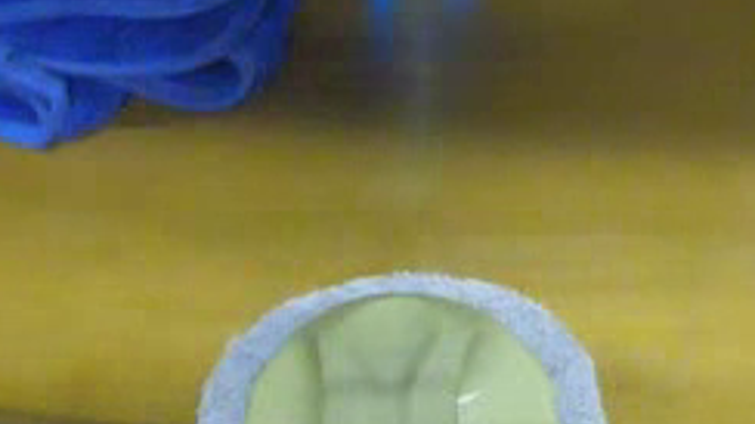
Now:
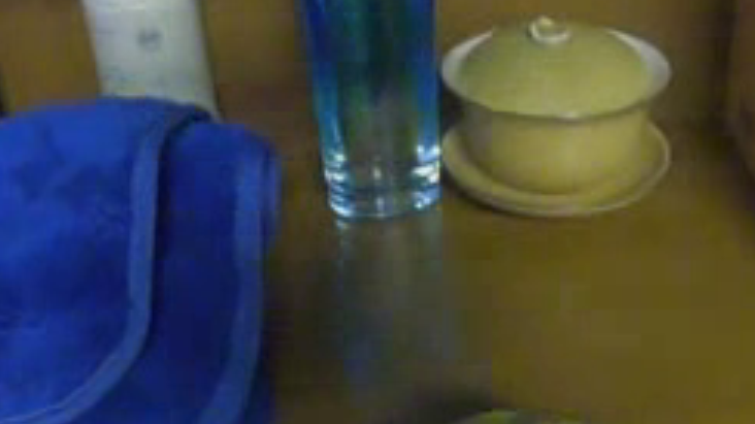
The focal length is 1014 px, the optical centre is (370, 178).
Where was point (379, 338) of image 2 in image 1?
out of view
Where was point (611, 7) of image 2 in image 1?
out of view
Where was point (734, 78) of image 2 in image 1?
out of view
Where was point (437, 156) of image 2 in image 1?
out of view
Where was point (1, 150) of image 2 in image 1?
out of view
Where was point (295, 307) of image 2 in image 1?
out of view
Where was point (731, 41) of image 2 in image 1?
out of view
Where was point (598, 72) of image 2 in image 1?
out of view
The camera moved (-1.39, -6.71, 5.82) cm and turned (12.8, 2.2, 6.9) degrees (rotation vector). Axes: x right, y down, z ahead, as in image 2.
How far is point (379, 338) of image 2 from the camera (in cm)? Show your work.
Same point in image 1: out of view, so can't triangulate
Depth ≈ 33.9 cm
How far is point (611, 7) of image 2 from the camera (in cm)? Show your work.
Same point in image 1: out of view, so can't triangulate
Depth ≈ 42.0 cm
